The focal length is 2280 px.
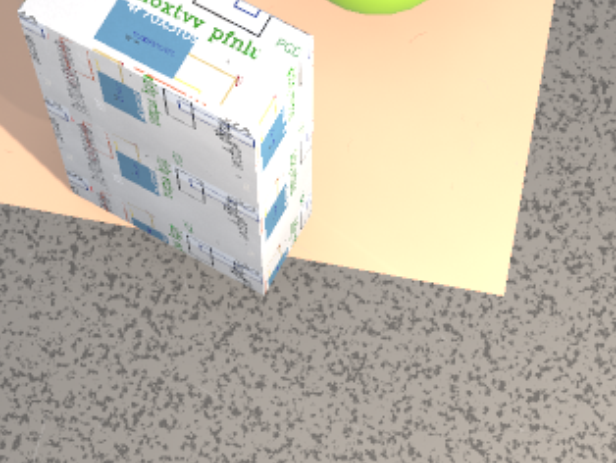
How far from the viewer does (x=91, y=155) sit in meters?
0.875

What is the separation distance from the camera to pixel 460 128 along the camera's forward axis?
0.952 metres

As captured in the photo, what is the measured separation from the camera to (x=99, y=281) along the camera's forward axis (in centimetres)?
93.2

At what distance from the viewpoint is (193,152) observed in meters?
0.799

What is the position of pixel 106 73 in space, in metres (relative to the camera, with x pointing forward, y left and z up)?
(0.769, 0.068, 0.053)

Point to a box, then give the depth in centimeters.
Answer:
(175, 102), 75.8 centimeters

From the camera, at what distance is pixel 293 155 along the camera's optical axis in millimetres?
832

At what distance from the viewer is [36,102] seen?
37.59 inches

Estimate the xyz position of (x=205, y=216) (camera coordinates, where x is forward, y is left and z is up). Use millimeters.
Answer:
(868, 39, 6)

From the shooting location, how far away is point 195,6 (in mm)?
758

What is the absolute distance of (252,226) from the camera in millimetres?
846

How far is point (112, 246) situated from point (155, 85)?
0.638 feet
